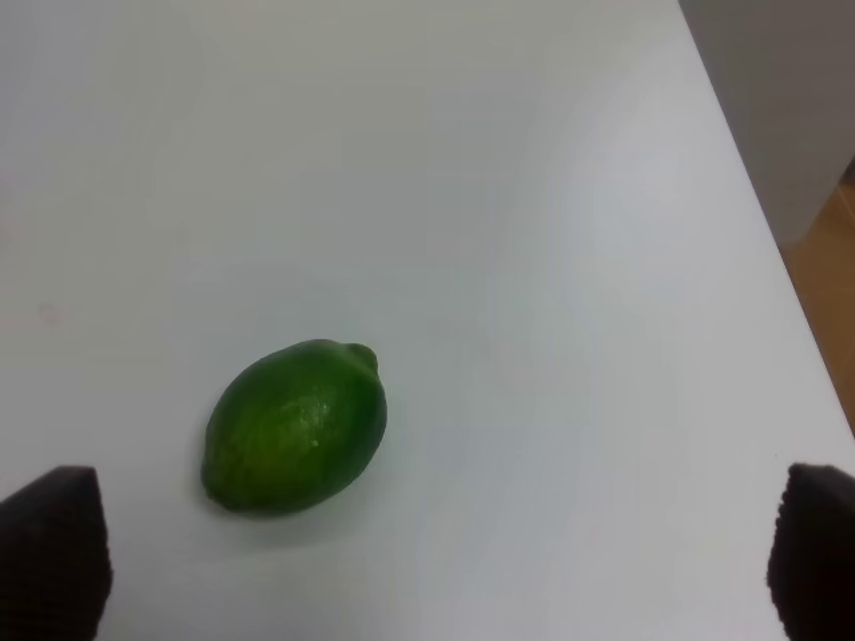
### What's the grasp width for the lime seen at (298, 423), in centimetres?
roughly 7.6 cm

